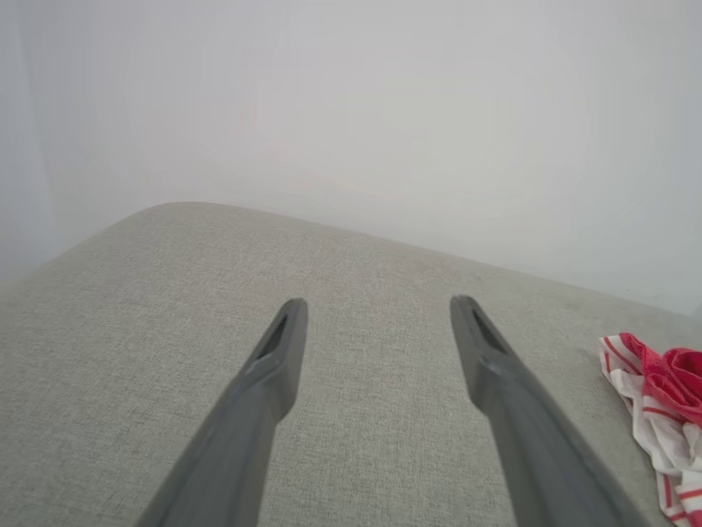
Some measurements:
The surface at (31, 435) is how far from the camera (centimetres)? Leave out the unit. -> 20.6
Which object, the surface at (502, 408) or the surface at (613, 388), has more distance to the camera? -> surface at (613, 388)
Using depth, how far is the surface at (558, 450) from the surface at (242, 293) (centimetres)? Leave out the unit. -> 30.9
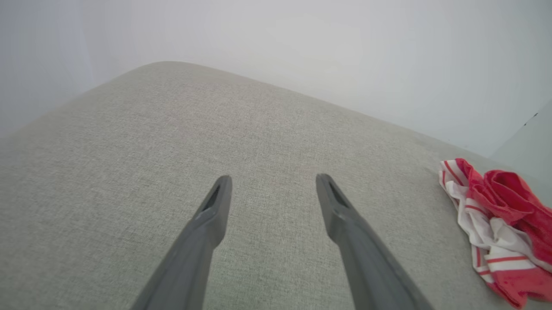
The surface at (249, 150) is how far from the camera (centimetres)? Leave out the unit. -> 25.7
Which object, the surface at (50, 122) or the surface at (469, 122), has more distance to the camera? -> surface at (469, 122)
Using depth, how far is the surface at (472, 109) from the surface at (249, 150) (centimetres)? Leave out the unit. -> 73.9
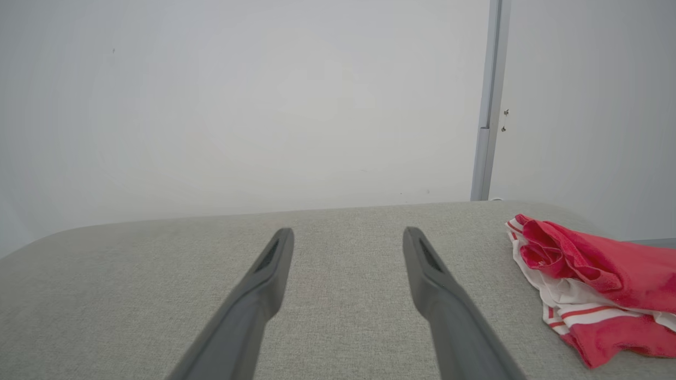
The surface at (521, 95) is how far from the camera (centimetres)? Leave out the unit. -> 60.7
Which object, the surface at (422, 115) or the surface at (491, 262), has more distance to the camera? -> surface at (422, 115)
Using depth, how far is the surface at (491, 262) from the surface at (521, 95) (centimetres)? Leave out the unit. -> 48.6
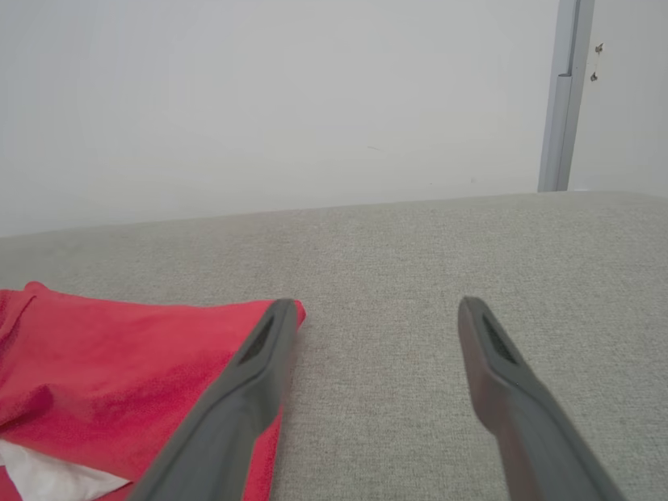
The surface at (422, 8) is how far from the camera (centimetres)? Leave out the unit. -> 51.3
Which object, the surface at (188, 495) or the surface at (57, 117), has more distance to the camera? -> surface at (57, 117)
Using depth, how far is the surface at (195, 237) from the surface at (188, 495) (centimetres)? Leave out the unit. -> 40.5
